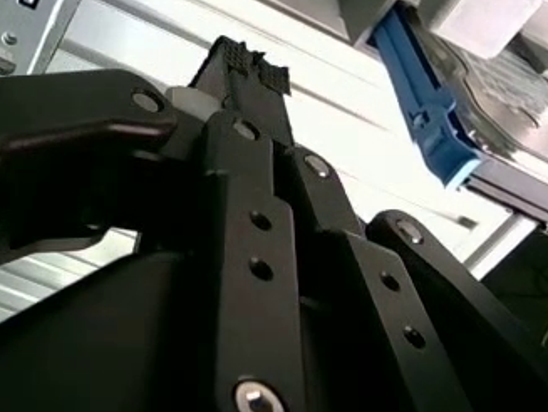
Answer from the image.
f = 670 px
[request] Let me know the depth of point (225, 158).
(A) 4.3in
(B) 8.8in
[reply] (A) 4.3in
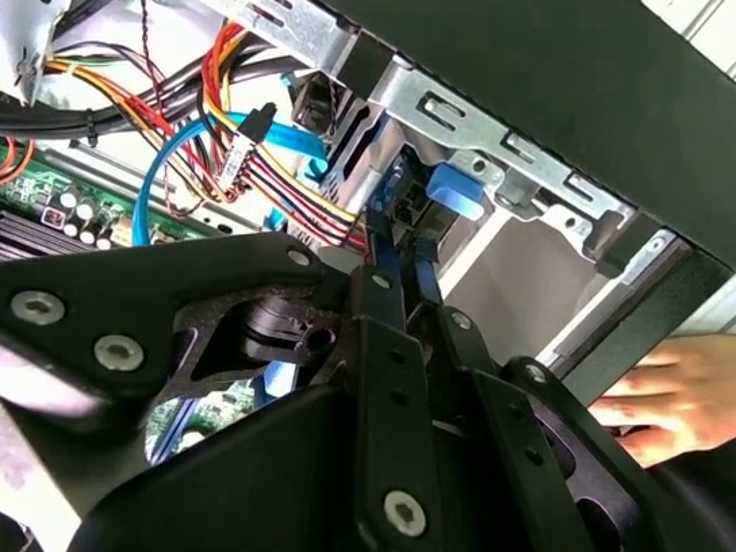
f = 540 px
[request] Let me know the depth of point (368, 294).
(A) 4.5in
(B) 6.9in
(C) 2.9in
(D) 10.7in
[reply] (A) 4.5in
